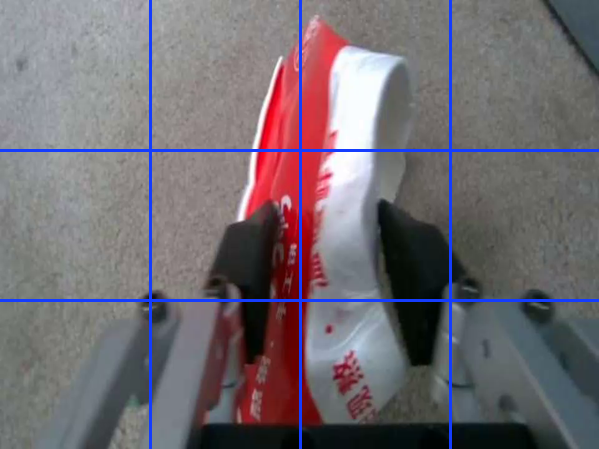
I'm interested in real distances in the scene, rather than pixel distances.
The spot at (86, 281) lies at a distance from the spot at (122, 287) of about 2.1 centimetres.
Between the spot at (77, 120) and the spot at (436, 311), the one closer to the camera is the spot at (436, 311).
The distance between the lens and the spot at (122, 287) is 16.5 centimetres.
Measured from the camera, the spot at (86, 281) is 16.6 centimetres away.
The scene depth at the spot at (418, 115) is 18.0 centimetres.
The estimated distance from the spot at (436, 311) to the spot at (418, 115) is 11.7 centimetres.
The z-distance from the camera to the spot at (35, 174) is 18.5 centimetres.
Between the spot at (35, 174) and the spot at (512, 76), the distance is 28.9 centimetres.
